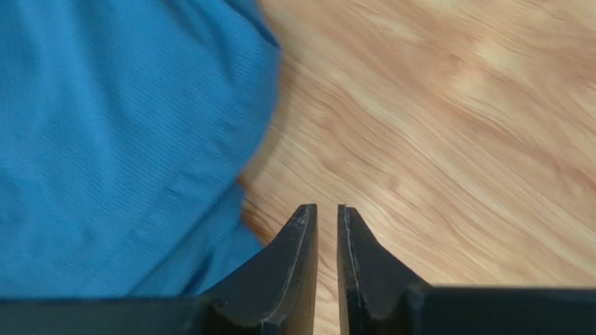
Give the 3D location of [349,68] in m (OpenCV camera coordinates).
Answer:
(0.029, -0.056, 0.259)

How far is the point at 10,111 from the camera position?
232mm

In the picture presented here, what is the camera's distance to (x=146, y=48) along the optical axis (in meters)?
0.224

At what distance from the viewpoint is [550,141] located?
0.263 meters

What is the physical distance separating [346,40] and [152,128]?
0.115 meters

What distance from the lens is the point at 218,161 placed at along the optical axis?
0.765 feet

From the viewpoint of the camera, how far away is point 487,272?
279 millimetres

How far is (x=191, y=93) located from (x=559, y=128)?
0.210 m

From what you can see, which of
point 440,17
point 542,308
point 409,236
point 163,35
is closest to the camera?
point 542,308

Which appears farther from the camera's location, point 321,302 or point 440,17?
point 321,302

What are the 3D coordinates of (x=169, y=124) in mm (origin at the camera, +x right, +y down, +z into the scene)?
(-64, -22, 234)

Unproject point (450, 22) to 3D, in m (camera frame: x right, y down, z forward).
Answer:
(0.086, -0.082, 0.252)

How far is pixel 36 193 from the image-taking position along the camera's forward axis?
236 millimetres

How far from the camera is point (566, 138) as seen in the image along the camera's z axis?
262 mm

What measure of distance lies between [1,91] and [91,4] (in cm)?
6.0

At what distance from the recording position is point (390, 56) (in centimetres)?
25.7

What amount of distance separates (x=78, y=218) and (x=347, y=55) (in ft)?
0.535

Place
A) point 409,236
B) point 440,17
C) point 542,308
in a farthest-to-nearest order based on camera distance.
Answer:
point 409,236, point 440,17, point 542,308

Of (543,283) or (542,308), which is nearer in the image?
(542,308)

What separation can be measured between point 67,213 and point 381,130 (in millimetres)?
170

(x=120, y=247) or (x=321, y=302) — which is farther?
(x=321, y=302)

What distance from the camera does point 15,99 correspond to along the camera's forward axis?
0.759ft

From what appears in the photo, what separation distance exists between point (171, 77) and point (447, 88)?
0.495 feet
